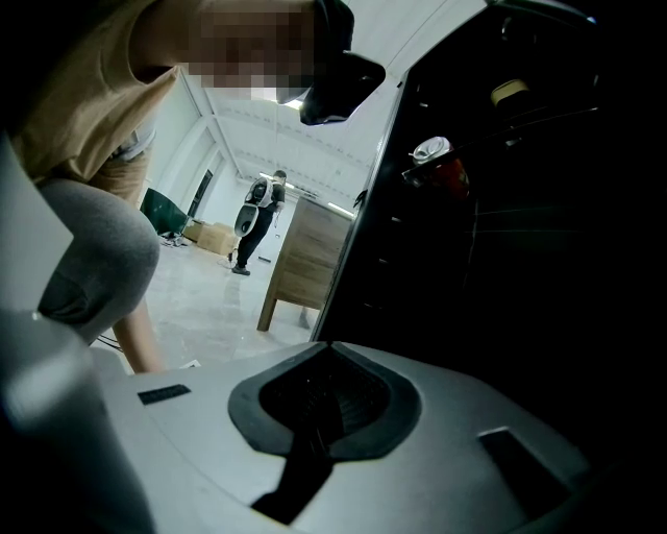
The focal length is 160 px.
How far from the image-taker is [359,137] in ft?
8.78

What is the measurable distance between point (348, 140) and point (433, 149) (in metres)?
3.67

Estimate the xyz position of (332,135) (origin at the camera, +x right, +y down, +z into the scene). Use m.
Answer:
(-0.054, -2.781, 2.817)

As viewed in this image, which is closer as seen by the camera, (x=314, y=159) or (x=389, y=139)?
(x=389, y=139)

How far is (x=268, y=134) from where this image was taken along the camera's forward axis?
9.967ft

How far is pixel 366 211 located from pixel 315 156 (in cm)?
444.6

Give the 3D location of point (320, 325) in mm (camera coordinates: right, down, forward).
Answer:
(-23, 90, 229)

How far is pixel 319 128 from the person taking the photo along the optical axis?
2.73m

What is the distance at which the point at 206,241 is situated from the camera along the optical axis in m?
2.98

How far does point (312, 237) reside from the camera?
839 millimetres

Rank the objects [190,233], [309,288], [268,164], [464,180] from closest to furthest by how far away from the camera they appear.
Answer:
[464,180]
[309,288]
[190,233]
[268,164]

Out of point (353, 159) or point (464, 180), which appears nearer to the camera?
point (464, 180)

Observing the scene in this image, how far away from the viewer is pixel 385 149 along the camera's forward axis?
0.762 ft

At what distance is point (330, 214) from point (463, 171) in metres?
0.73

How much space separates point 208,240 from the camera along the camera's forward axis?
3.00 metres

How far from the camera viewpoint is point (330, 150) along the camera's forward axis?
10.720ft

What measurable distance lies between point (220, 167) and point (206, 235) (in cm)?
257.3
